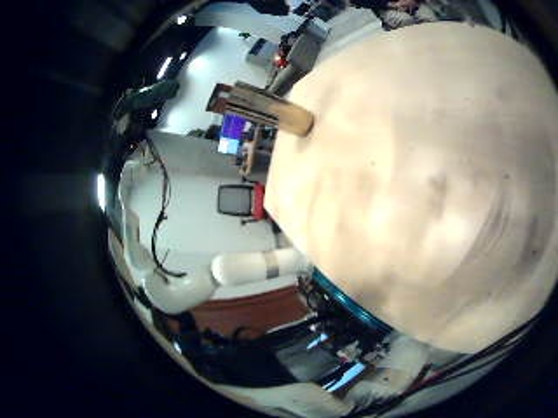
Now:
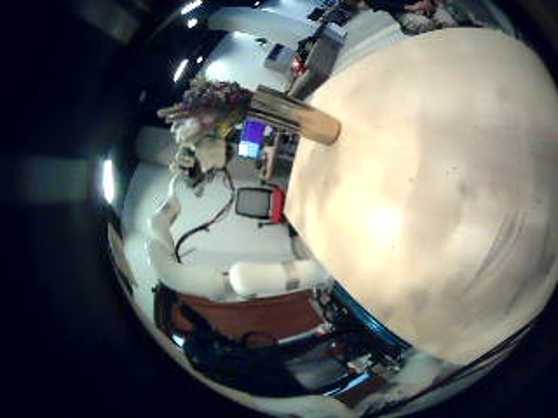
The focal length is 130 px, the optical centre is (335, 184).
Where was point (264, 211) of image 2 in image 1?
[246, 208]
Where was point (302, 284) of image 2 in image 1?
[283, 272]
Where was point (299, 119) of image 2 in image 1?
[276, 113]
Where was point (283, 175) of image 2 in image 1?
[263, 170]
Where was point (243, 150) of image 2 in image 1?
[222, 147]
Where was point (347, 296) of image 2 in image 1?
[328, 283]
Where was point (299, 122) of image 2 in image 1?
[277, 116]
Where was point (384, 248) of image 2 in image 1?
[353, 229]
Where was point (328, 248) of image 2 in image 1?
[305, 235]
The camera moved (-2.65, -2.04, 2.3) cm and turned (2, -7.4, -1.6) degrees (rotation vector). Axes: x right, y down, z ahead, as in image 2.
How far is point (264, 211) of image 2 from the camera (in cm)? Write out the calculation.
Match in image 1: (246, 208)
Lens distortion: too large to triangulate
Depth by eye ≈ 174.5 cm
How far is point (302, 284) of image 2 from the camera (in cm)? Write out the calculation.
Match in image 1: (283, 272)
Lens distortion: too large to triangulate
Depth by eye ≈ 34.4 cm
